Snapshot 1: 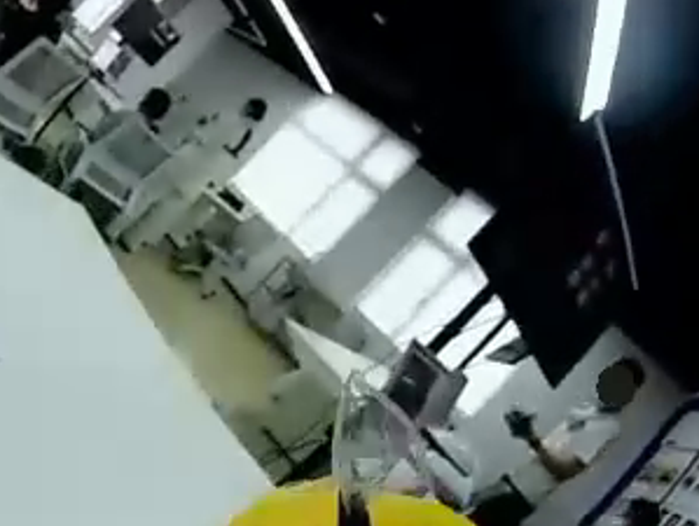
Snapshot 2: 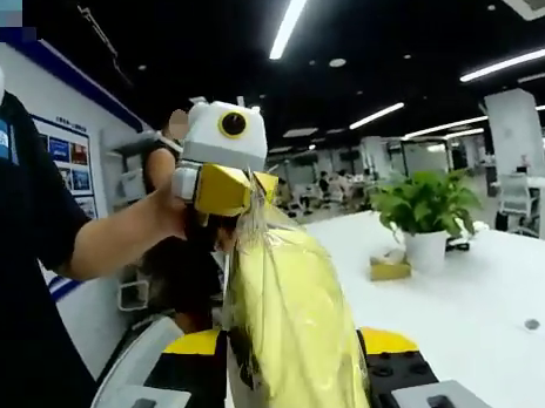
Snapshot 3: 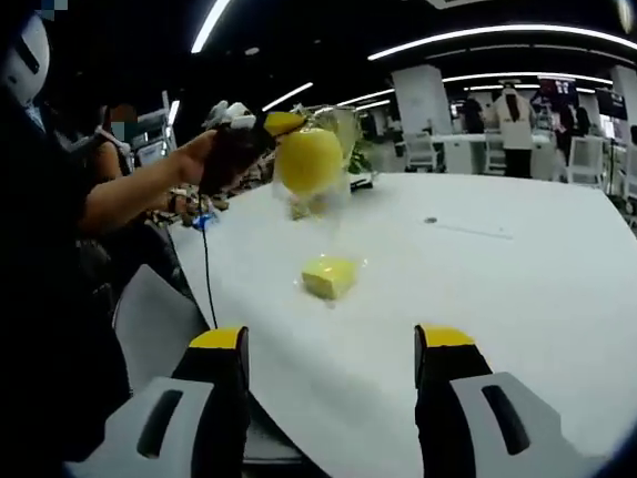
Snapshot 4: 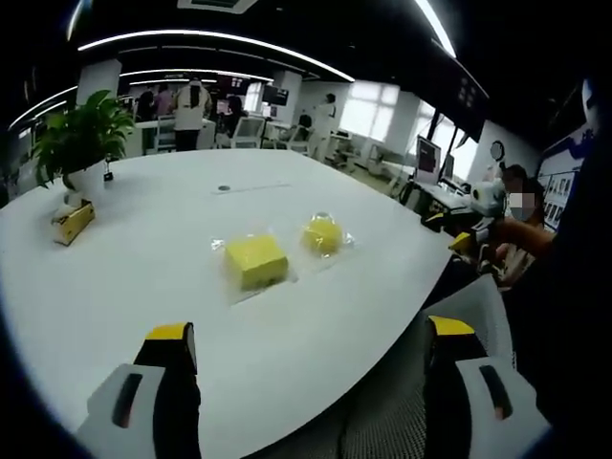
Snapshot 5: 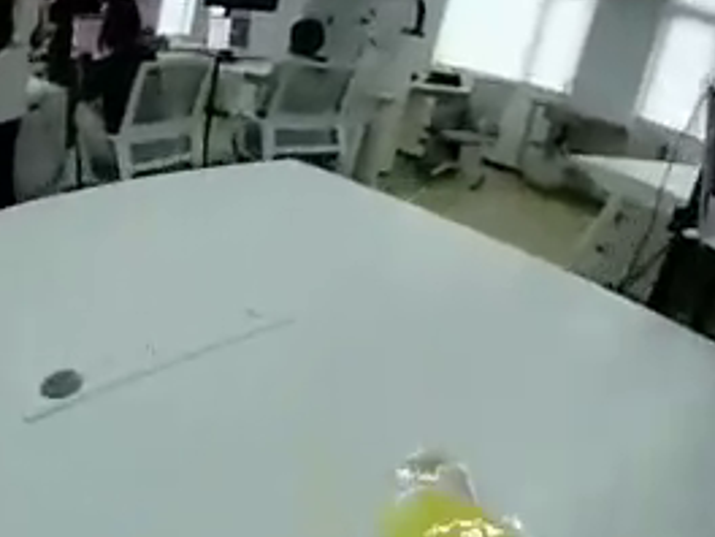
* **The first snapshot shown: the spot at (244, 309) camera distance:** 5.16 m
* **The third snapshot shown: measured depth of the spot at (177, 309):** 0.41 m
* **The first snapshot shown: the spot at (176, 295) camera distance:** 3.91 m
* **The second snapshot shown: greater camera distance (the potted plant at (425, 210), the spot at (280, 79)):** The spot at (280, 79)
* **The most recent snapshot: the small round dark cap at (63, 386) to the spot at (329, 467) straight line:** 0.25 m
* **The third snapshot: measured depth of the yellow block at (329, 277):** 0.42 m
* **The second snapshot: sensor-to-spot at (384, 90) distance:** 3.90 m
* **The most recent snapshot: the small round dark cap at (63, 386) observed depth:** 0.44 m
